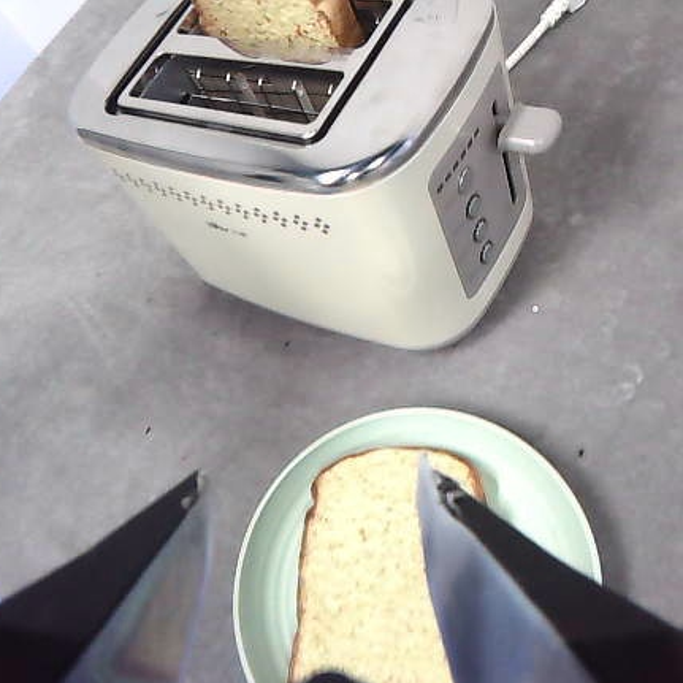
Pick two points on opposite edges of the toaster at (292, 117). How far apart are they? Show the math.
Actual span: about 28.0 cm
Endpoints: (98, 56), (529, 192)
Span in the image = sqrt((529 - 98)^2 + (192 - 56)^2) = 452 px
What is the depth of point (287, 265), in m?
0.427
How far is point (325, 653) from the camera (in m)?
0.385
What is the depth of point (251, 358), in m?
0.525
